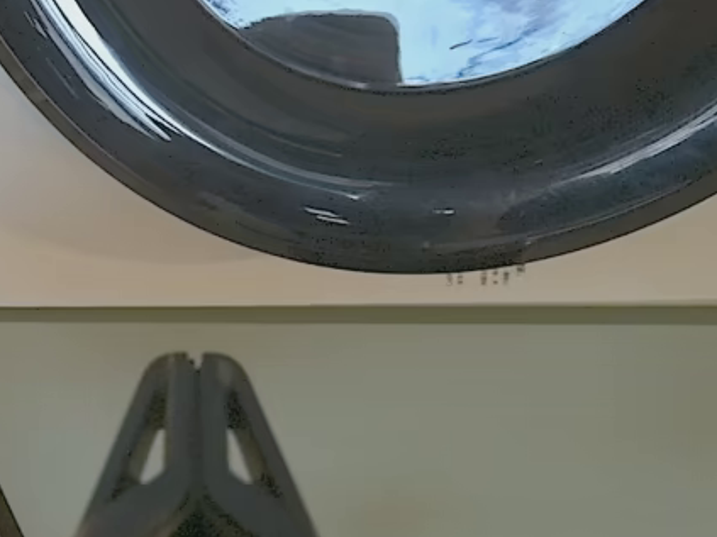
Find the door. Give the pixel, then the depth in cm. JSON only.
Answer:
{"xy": [305, 178], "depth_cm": 46.0}

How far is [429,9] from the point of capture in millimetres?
442

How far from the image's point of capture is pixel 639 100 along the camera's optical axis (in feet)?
1.44

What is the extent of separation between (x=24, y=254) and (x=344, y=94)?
0.864 feet

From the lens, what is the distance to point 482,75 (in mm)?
455

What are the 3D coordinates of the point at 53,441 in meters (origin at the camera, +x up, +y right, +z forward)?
(-0.150, -0.259, 0.678)

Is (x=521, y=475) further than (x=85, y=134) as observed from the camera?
Yes

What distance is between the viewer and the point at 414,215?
1.532 ft

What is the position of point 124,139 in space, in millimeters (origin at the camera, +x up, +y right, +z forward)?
(71, -128, 445)

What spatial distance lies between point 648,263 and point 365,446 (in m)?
0.24

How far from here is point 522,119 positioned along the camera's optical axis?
1.487 ft

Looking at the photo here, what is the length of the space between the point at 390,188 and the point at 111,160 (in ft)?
0.52

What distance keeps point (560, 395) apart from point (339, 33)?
28.8 centimetres

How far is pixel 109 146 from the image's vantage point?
44.6 cm

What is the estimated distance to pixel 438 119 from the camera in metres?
0.46

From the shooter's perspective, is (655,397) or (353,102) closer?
(353,102)

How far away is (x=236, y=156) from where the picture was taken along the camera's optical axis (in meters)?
0.45
